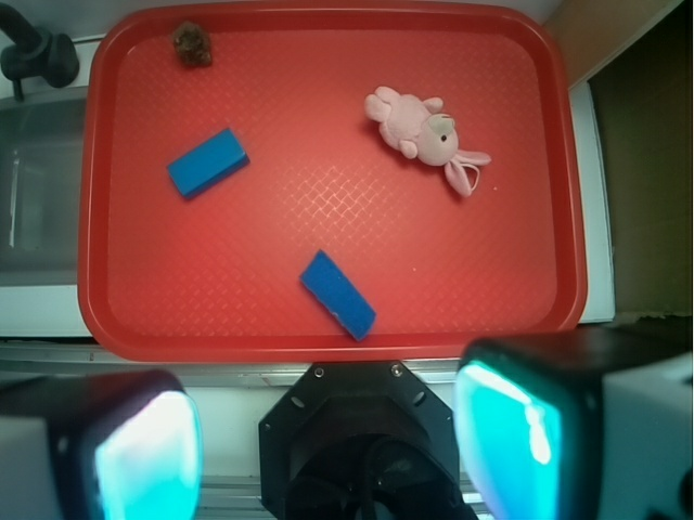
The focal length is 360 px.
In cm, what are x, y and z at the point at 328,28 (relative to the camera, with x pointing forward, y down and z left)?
(30.9, -21.1, 0.1)

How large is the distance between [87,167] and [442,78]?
1.020 feet

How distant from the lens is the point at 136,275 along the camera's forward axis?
0.287 metres

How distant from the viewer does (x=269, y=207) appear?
295 mm

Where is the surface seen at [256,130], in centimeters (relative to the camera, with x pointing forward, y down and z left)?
(30.0, -11.4, 6.2)

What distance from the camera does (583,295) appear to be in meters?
0.284

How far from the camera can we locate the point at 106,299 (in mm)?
284

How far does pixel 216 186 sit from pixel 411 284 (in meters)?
0.180

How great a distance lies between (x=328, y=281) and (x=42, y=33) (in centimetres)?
32.5

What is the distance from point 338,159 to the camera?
0.983 feet

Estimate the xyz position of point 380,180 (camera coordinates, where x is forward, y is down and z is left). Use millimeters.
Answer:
(299, -71, -42)

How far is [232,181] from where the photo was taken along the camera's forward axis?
0.970ft

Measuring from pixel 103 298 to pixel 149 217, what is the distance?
0.075 metres

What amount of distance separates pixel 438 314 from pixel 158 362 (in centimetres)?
22.9

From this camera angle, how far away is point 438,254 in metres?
0.295

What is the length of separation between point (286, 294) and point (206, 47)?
22.0 cm

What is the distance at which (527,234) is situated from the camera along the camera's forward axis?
29.8 cm

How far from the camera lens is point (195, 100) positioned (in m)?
0.301
